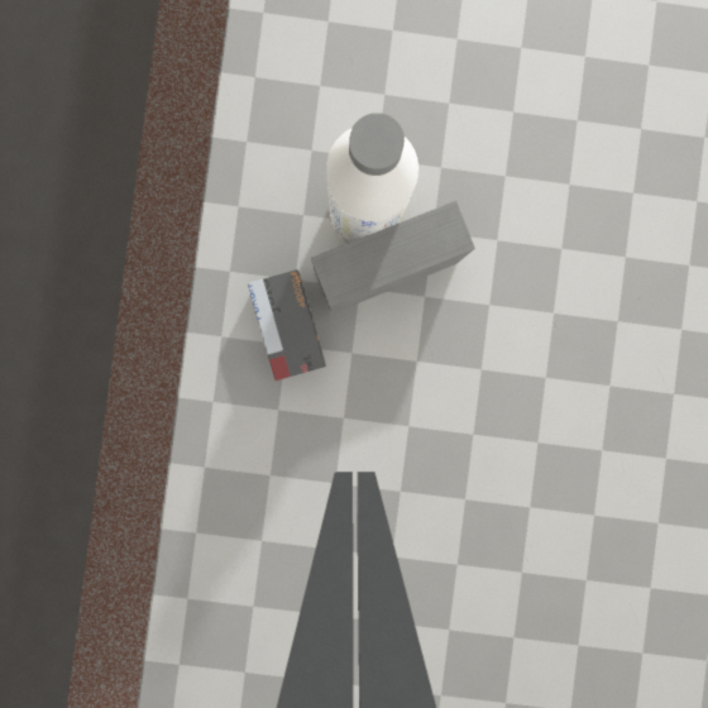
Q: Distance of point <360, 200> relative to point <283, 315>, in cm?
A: 12.5cm
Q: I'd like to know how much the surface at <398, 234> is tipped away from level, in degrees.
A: 0 degrees
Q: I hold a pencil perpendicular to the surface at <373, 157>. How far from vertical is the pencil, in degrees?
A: 0 degrees
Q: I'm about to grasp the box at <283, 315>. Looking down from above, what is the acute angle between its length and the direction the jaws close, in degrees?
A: 74 degrees
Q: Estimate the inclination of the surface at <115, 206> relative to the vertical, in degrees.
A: 0 degrees
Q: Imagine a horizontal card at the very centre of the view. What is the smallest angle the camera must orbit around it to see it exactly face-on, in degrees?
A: 1 degree
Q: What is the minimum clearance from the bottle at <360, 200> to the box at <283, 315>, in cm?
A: 4.3cm
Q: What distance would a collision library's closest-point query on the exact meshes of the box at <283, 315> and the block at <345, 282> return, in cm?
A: 1.2cm
